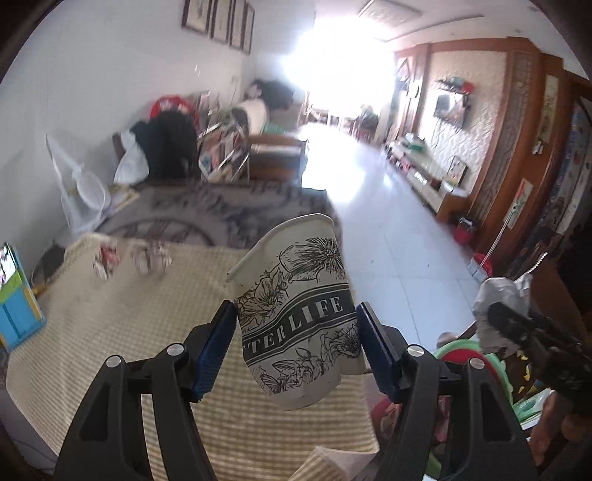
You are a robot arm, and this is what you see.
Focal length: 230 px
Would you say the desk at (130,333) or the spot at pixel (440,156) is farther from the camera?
spot at pixel (440,156)

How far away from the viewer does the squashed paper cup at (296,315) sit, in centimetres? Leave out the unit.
9

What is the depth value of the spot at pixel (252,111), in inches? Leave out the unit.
76

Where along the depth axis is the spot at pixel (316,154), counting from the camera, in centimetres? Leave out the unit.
329

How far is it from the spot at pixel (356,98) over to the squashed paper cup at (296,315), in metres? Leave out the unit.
5.31

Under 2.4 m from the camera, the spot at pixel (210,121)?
Yes

